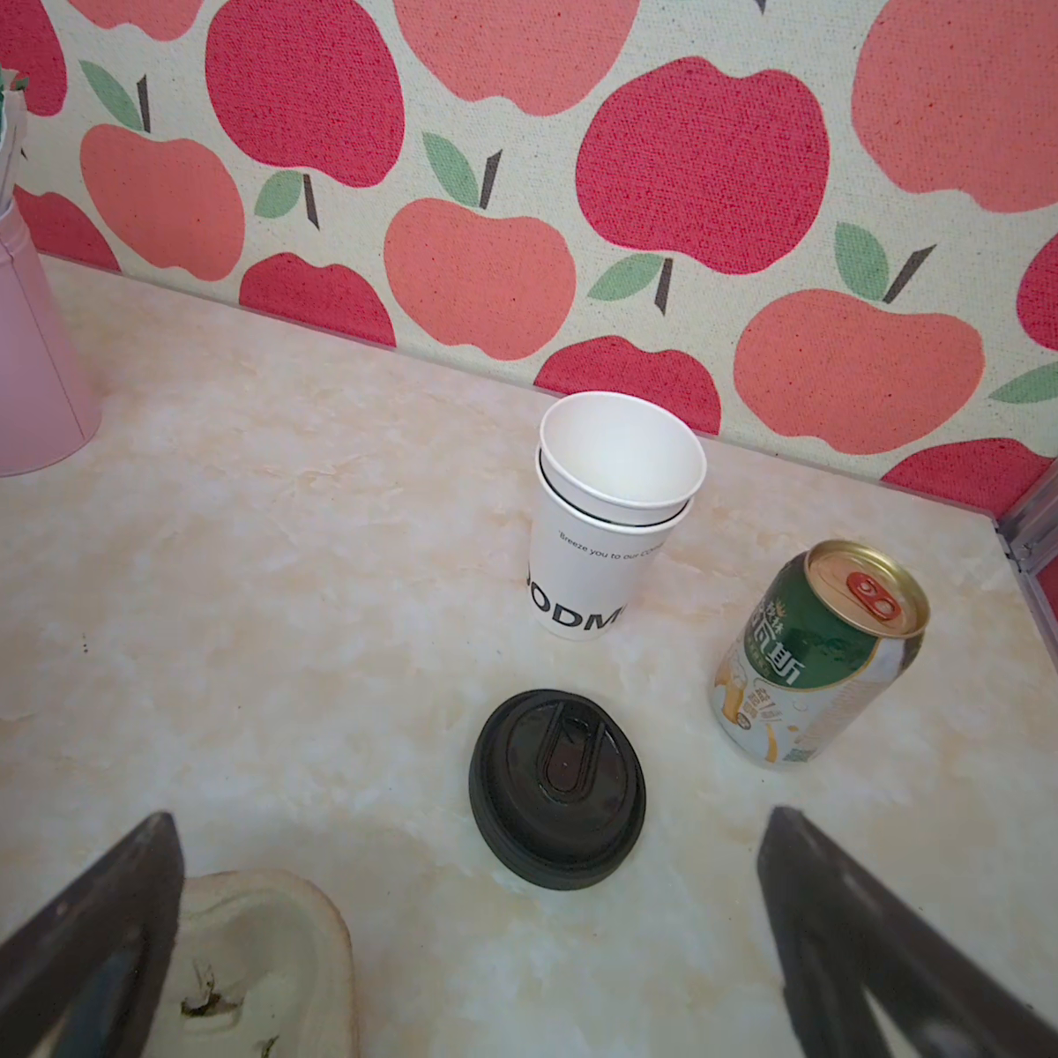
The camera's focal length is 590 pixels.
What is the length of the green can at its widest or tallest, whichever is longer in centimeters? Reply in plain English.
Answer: I'd put the green can at 11.9 centimetres.
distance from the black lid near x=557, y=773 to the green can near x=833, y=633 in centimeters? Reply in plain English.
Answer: That's roughly 14.1 centimetres.
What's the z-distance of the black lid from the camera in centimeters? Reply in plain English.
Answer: Depth: 29.2 centimetres.
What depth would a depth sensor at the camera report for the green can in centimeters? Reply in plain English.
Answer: Maybe 26.6 centimetres.
